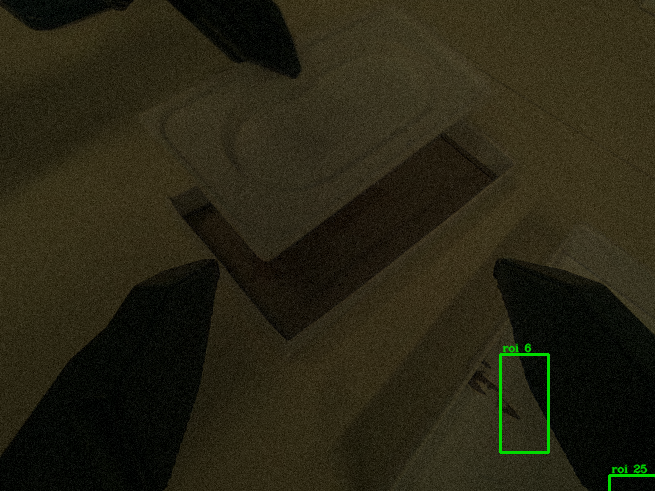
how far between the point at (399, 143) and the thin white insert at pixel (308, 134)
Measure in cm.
4
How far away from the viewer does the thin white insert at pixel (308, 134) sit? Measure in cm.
19
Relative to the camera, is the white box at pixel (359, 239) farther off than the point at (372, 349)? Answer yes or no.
Yes.
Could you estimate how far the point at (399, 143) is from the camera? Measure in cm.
19
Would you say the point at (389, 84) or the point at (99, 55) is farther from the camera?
point at (99, 55)
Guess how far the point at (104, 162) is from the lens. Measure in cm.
21
